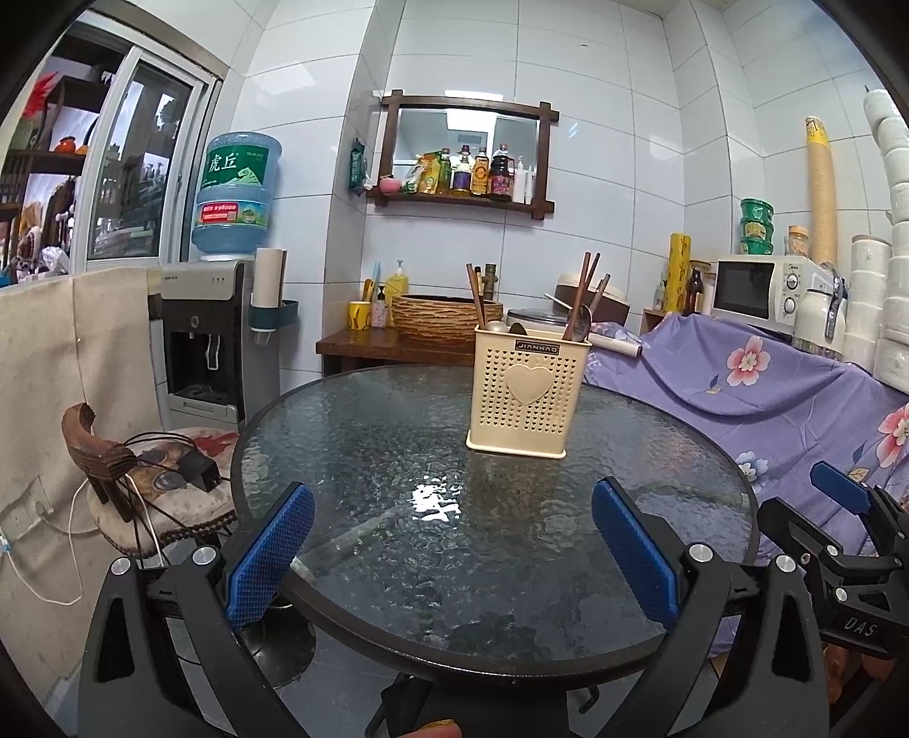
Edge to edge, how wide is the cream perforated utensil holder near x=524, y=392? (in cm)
I'd estimate 13.2 cm.
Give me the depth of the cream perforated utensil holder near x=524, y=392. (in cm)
Maybe 42.3 cm.
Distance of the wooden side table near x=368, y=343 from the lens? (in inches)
Looks like 42.7 in.
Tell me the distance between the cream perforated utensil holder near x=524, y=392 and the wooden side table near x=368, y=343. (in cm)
Somewhere around 76.3 cm.
